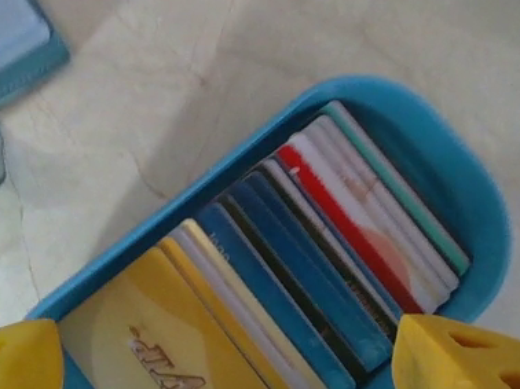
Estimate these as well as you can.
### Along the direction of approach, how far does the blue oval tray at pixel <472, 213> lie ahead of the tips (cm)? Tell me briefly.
11.2cm along the approach axis.

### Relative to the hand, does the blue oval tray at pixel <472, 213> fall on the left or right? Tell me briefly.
right

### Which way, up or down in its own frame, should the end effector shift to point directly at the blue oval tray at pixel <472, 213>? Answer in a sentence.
The gripper should go down.

